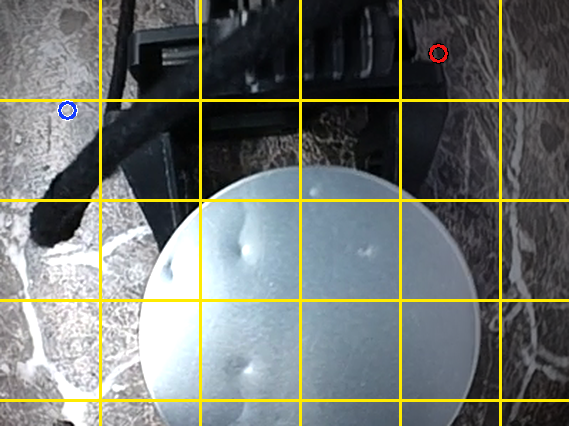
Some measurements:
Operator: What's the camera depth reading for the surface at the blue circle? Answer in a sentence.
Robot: The estimated depth of the surface at the blue circle from the camera is 8.6 in.
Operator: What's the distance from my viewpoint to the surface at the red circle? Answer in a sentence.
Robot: The estimated depth of the surface at the red circle from the camera is 9.1 in.
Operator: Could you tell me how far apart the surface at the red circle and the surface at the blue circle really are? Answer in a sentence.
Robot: The surface at the red circle and the surface at the blue circle are 7.4 in apart.
